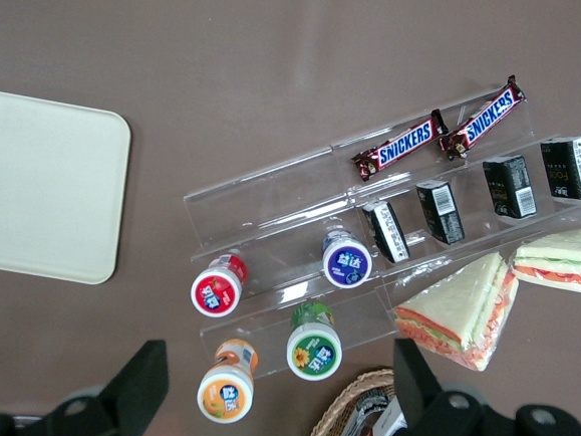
the green gum @ <313, 345> - width (millimeters): 53
which nearer the cream tray @ <43, 188> vs the green gum @ <313, 345>: green gum
3D dist the orange-lidded bottle @ <227, 391> to the green gum @ <313, 345> (millimeters): 97
the green gum @ <313, 345> longest visible dimension (millimeters): 89
